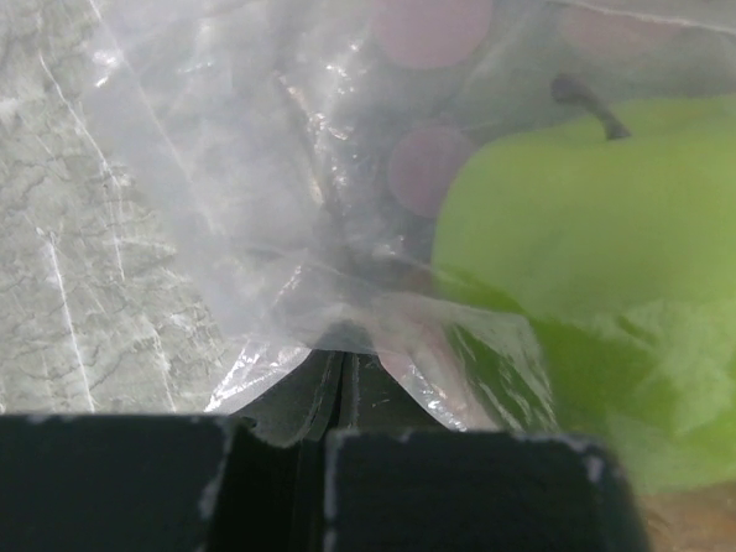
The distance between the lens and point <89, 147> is 5.6 inches.
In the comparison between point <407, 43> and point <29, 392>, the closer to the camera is point <407, 43>.
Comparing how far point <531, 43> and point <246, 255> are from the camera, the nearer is point <531, 43>.
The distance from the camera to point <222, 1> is 4.6 inches.
